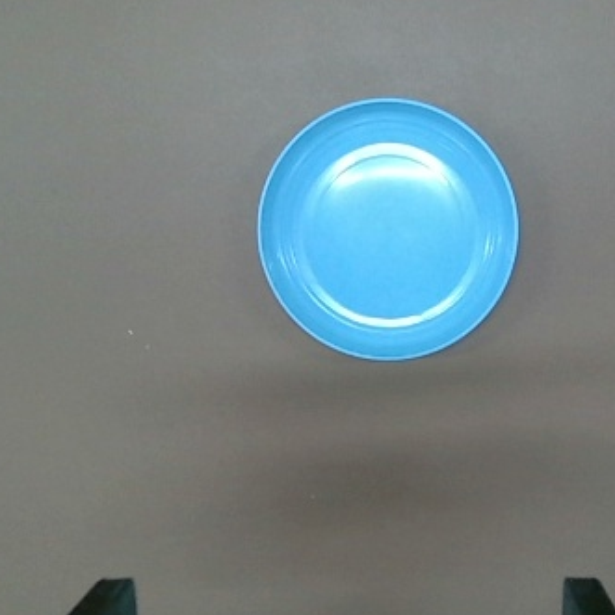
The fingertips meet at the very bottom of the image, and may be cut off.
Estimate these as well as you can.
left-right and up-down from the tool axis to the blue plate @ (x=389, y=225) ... 0.3 centimetres right / 10.2 centimetres up
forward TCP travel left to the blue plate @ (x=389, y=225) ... 41.0 centimetres
